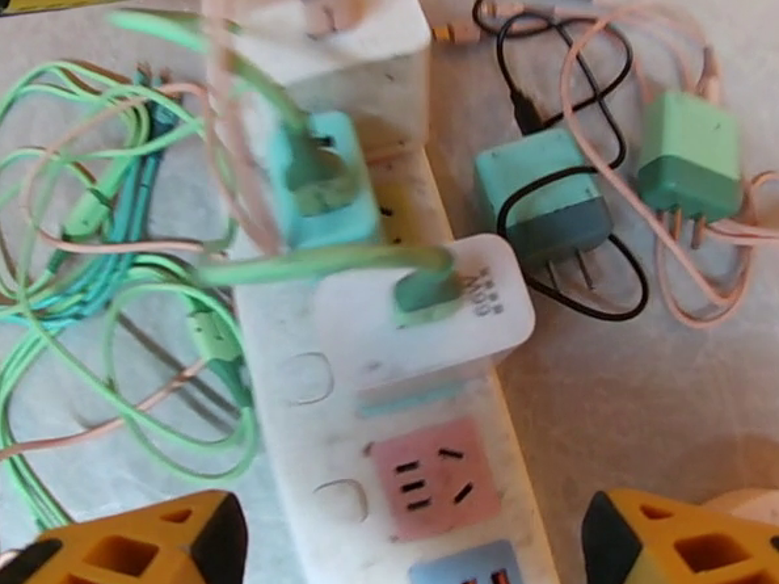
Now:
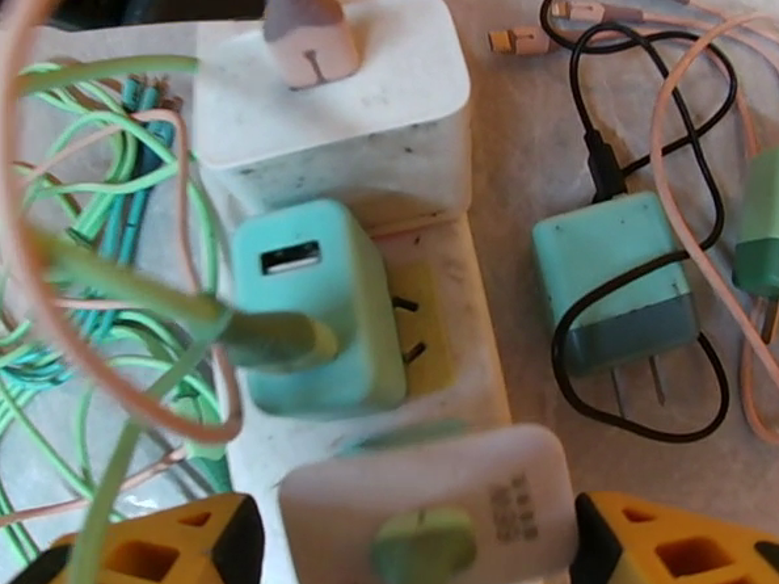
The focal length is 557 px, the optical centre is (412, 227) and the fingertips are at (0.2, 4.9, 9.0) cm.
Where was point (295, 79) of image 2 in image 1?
[316, 28]
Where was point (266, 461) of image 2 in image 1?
[279, 341]
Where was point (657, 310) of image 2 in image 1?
[576, 210]
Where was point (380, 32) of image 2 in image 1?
[370, 4]
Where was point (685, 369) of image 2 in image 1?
[608, 269]
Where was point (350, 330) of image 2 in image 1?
[359, 187]
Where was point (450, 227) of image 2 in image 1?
[413, 157]
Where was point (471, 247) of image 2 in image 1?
[430, 171]
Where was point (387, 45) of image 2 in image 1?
[375, 11]
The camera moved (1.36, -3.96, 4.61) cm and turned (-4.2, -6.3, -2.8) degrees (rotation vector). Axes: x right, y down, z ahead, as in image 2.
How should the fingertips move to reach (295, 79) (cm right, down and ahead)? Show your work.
In image 1: (316, 28)
Lens distortion: too large to triangulate
Estimated depth: about 9.8 cm
Right of the camera: about -2.2 cm
Down from the camera: about -2.7 cm
From the fingertips = (right, down, depth) - fingertips = (-2.2, -2.7, 9.8) - (0.2, 4.9, 9.0) = (-2.4, -7.6, 0.8) cm
Between the fingers? no
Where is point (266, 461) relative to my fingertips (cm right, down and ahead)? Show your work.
In image 1: (279, 341)
Lens distortion: too large to triangulate
Estimated depth: about 13.4 cm
Right of the camera: about -3.9 cm
Down from the camera: about 6.2 cm
From the fingertips = (right, down, depth) - fingertips = (-3.9, 6.2, 13.4) - (0.2, 4.9, 9.0) = (-4.1, 1.3, 4.4) cm
Between the fingers? no
